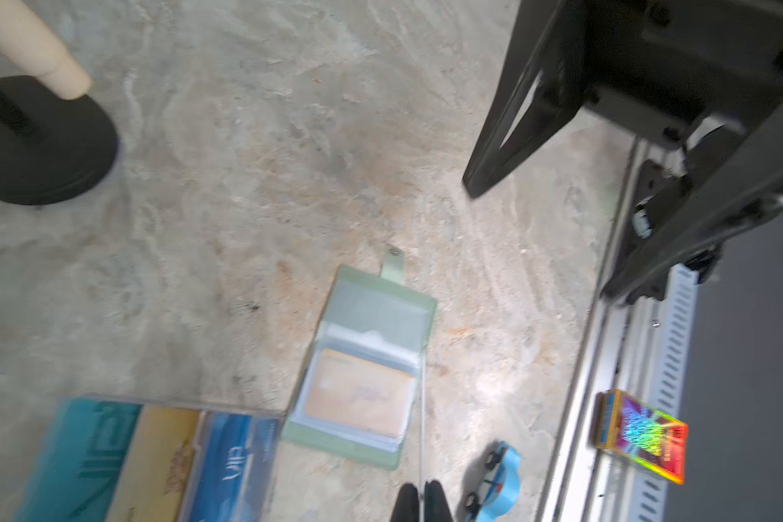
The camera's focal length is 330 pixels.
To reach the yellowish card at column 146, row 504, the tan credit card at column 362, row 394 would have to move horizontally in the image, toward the left.
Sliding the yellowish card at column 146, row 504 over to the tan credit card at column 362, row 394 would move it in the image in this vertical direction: up.
